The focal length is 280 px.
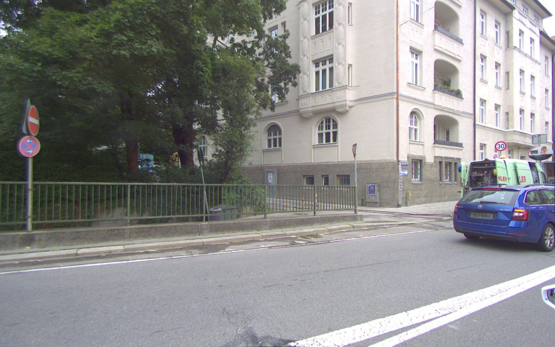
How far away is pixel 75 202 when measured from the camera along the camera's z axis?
37.7 ft

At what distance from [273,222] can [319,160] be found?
41.0 feet

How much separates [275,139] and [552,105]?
1383 inches

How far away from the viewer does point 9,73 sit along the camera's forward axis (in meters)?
6.94

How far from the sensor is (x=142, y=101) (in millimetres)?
11669

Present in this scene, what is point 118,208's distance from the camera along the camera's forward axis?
12167mm

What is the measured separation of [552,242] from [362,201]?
11.5 m

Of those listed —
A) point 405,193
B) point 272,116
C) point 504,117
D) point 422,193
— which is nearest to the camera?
point 405,193

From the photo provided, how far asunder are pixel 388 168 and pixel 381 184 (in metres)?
1.02

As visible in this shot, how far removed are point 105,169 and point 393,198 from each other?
604 inches

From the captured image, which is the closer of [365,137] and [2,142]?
[2,142]

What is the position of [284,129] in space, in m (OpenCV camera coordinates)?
(0.38, -3.46, 22.52)

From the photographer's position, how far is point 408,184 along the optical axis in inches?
709

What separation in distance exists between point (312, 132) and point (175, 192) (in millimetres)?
11290

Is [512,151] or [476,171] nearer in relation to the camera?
[476,171]

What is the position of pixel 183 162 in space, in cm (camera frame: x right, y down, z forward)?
(-530, -68, 1561)

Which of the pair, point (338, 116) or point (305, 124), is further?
point (305, 124)

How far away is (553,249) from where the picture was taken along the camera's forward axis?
20.6 ft

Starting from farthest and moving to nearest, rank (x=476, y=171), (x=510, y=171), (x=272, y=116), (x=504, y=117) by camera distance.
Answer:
(x=504, y=117) → (x=272, y=116) → (x=476, y=171) → (x=510, y=171)

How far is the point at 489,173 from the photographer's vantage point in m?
13.4

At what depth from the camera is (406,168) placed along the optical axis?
58.8 feet

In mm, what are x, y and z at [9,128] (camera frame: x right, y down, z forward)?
(-8596, -1427, 9066)

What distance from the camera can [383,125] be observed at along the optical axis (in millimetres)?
17664
